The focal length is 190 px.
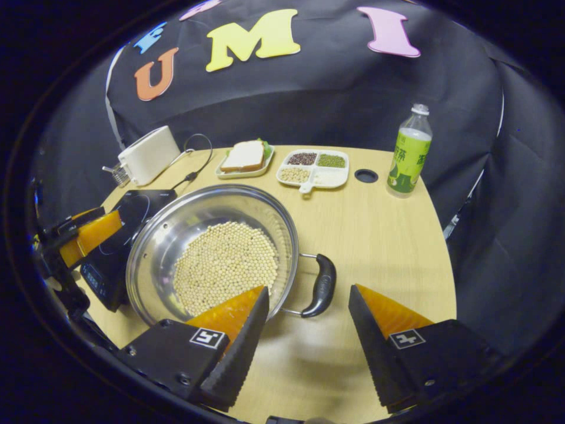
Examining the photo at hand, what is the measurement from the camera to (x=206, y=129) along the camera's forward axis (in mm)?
704

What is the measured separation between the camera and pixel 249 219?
11.63 inches

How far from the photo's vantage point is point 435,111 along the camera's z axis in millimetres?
371

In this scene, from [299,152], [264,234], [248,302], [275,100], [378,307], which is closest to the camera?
[378,307]

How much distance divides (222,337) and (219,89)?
2.609ft

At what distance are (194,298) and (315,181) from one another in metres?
0.332

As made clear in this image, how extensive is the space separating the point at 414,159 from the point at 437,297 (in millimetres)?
249

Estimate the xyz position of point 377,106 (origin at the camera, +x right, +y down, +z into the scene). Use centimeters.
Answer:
(28.6, -38.8, 45.9)

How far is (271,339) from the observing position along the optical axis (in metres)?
0.186

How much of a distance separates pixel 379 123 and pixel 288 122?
0.314 m

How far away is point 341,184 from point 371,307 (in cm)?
29.9

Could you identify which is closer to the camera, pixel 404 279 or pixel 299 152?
pixel 404 279

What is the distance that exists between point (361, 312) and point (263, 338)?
0.158 metres

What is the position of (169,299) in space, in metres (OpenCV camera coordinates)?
(-0.175, 0.143, 0.217)

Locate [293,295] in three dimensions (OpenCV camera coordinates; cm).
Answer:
(1.1, 12.5, 22.8)

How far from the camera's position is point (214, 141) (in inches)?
29.23

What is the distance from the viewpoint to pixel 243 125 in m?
0.657

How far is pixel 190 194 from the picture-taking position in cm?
29.0

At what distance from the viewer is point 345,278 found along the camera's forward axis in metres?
0.231

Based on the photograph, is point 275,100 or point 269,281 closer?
point 269,281

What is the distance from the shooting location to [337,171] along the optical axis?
394 mm

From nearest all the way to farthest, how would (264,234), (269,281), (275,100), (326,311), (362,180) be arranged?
1. (326,311)
2. (269,281)
3. (264,234)
4. (362,180)
5. (275,100)

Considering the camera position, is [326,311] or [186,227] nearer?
[326,311]
